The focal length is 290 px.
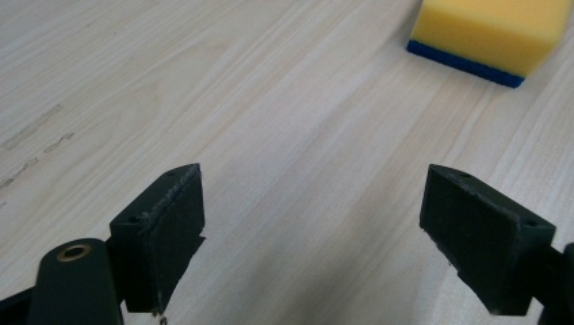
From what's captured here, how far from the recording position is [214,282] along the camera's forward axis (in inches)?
5.32

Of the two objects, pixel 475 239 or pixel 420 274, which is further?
pixel 420 274

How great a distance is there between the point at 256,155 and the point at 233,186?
0.071 ft

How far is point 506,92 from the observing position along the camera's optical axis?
171mm

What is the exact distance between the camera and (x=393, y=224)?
14.1cm

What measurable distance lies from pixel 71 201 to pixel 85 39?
133 millimetres

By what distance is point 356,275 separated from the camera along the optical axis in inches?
5.20

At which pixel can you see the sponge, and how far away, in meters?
(492, 33), 0.153 meters

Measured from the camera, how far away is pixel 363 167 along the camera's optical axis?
0.510 ft

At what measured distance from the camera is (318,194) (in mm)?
151

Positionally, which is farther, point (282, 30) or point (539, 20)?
point (282, 30)

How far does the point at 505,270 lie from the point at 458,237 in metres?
0.015

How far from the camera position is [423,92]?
6.88 inches

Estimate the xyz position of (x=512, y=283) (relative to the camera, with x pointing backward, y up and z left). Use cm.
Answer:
(-6.6, -2.7, -5.1)

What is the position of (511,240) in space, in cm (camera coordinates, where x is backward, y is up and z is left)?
(-6.4, -1.7, -4.9)

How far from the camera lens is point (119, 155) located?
0.170 meters

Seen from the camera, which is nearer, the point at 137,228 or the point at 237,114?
the point at 137,228
